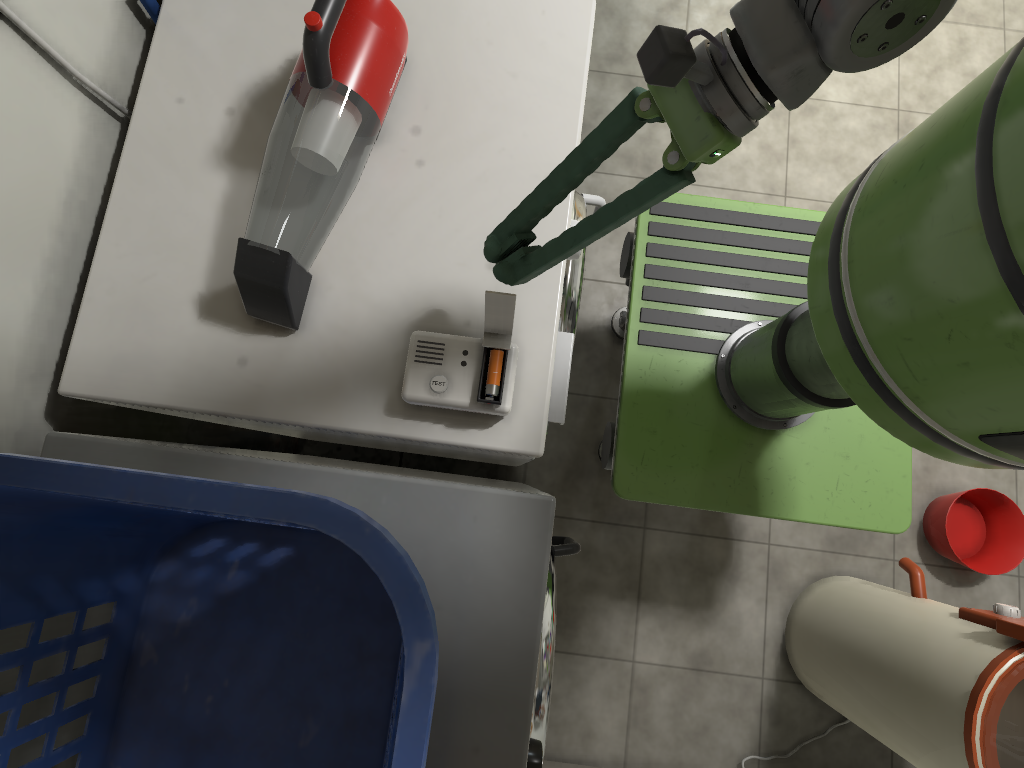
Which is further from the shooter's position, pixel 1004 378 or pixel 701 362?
pixel 701 362

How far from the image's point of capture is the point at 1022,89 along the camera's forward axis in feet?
1.087

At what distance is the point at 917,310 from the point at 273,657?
0.668m

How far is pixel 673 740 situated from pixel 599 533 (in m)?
0.526

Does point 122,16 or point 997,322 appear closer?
point 997,322

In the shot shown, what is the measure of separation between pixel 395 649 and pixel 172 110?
687 mm

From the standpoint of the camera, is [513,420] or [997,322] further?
[513,420]

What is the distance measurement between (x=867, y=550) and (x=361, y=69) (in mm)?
1587

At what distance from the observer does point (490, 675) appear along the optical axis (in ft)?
1.858

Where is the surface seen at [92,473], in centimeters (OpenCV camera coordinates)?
(-25.5, 5.4, 32.9)

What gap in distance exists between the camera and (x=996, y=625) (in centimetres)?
89.9

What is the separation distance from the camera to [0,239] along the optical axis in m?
0.563

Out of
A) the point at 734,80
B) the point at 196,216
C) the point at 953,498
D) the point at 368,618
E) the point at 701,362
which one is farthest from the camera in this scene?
the point at 953,498

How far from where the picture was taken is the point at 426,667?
0.315 meters

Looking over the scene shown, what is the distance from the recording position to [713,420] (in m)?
0.952

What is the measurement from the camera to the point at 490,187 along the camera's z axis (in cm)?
65.6

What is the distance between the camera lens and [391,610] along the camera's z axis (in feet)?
1.874

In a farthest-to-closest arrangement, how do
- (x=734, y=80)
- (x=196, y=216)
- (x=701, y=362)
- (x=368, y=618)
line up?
(x=701, y=362), (x=196, y=216), (x=368, y=618), (x=734, y=80)

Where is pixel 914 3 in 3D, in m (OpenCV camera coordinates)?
(0.224, -0.212, 0.302)

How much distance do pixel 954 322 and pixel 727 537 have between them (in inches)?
45.57

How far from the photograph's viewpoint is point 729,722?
135.0 cm

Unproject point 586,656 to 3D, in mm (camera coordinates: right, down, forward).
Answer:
(188, 689, 1368)

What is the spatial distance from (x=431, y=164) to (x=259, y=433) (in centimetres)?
81.5
